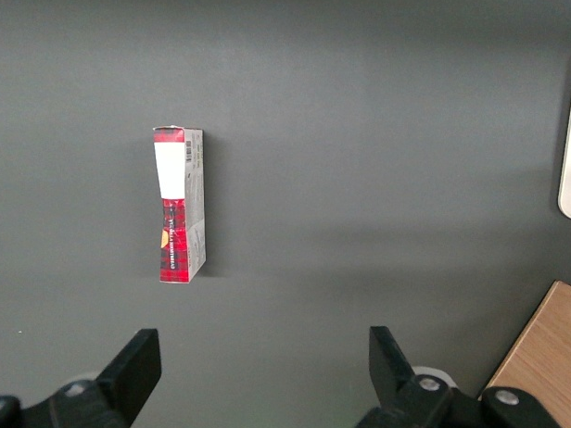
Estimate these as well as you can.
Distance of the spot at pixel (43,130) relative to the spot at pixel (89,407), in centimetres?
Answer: Approx. 57.3 centimetres.
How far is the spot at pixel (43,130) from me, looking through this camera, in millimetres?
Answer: Approx. 535 millimetres.
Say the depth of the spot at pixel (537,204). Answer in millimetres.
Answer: Approx. 557 millimetres.
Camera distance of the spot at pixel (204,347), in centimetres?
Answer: Approx. 60.8 centimetres.
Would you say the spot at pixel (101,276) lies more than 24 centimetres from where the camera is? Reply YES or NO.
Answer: YES.
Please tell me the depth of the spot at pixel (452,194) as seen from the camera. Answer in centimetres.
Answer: Approx. 55.1 centimetres.
